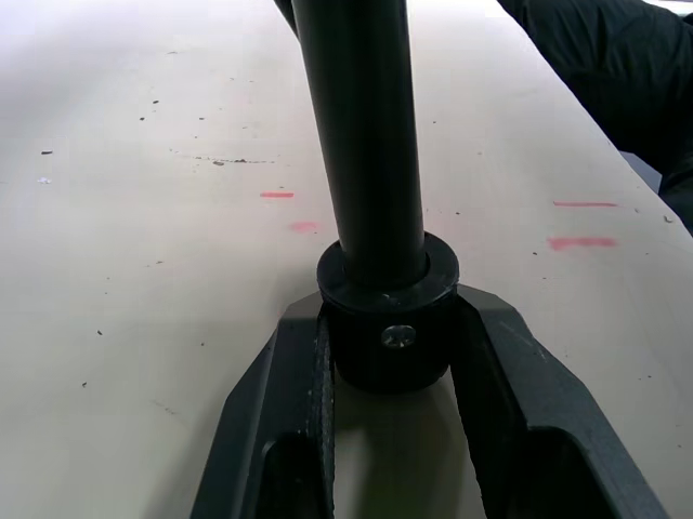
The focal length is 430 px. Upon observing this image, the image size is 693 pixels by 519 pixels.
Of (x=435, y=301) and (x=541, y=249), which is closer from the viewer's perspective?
(x=435, y=301)

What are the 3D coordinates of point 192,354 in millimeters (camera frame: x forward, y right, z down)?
(100, -36, 22)

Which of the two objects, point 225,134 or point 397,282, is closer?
point 397,282

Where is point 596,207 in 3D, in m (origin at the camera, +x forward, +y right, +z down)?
(0.142, 0.084, -0.018)

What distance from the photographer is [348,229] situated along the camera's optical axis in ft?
0.25

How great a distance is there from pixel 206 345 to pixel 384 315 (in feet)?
0.16

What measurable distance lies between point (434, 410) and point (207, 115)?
153 mm

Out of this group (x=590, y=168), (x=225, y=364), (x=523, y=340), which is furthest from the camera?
(x=590, y=168)

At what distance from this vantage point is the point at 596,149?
0.17 metres

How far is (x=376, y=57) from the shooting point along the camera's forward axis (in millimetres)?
60

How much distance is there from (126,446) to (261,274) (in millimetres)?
52

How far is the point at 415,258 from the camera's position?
0.08 meters

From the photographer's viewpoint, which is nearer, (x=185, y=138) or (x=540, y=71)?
(x=185, y=138)

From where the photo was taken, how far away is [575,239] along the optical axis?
130 millimetres

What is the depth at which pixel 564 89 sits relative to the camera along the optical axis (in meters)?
0.21

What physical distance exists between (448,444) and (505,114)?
0.506ft

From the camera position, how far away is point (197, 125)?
0.18 meters

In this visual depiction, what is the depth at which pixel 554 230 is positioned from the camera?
133mm

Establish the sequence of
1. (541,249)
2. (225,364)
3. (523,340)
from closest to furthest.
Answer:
(523,340), (225,364), (541,249)

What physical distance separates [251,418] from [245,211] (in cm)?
8.9

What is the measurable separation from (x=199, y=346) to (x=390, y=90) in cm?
7.3

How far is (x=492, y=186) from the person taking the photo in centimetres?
14.9

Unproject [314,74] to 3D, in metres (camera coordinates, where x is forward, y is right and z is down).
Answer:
(0.064, -0.005, -0.028)
